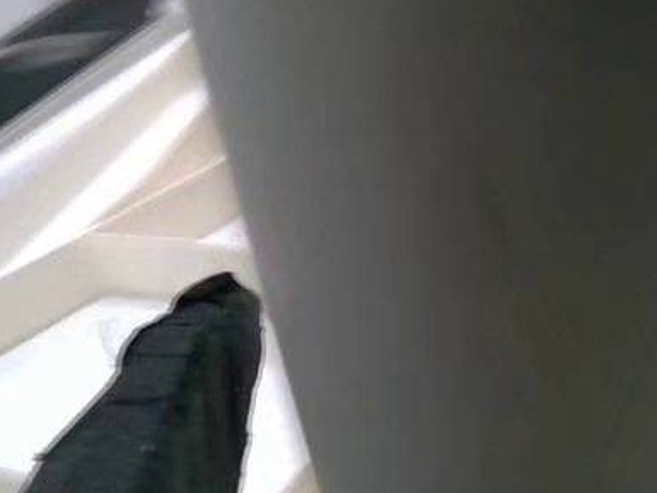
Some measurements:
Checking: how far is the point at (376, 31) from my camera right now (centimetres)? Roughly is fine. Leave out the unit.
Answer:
7
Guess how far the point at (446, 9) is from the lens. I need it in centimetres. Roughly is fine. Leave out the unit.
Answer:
6
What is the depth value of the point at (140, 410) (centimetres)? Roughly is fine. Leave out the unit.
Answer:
7
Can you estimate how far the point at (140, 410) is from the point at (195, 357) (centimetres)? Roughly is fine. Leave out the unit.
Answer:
1
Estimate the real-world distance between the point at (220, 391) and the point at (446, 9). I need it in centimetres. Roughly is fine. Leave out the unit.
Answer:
5
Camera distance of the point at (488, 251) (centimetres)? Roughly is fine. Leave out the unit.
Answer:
7
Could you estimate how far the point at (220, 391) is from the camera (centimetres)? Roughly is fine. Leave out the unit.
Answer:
8
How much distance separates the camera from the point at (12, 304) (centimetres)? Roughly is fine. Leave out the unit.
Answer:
33
